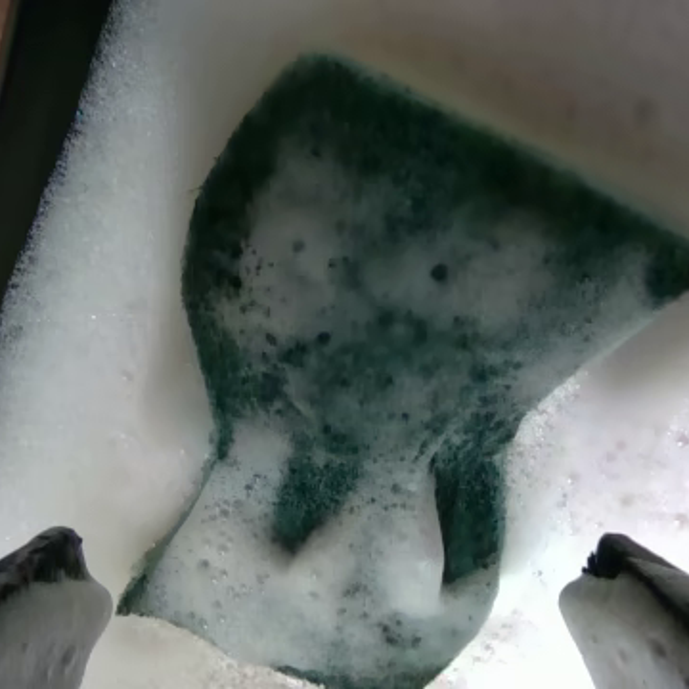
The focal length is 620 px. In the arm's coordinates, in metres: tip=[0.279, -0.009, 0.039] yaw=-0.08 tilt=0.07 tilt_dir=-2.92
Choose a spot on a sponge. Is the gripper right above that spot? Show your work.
Sponge: pixel (406, 328)
Spot straight below the gripper: (341, 450)
Gap right in the picture ≈ 0.011 m
Gap up in the picture ≈ 0.027 m
Picture right, in the arm's axes = (cos(yaw), sin(yaw)) = (cos(-0.08), sin(-0.08)) = (0.997, -0.080)
Picture up, in the arm's axes = (-sin(yaw), cos(yaw)) = (0.080, 0.997)
Move = gap right * picture right + gap up * picture up = 0.011 * (0.997, -0.080) + 0.027 * (0.080, 0.997) = (0.013, 0.026) m
Target = tip + move = (0.279, -0.009) + (0.013, 0.026) = (0.292, 0.017) m
Length of the move = sqrt(0.013^2 + 0.026^2) = 0.029 m
Lined up (within 0.02 m)? 0.029 >= 0.02, so no
